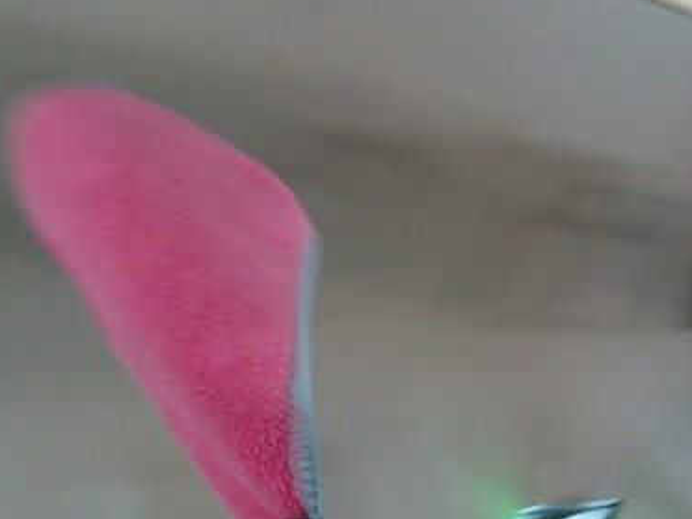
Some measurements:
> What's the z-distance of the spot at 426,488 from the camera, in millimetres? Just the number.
840
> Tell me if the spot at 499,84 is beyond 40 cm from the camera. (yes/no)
yes
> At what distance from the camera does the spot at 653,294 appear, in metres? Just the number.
0.830
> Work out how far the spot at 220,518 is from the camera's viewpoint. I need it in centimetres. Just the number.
72.8
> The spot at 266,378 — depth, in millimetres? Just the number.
180
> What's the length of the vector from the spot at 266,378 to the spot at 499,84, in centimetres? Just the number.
48.7
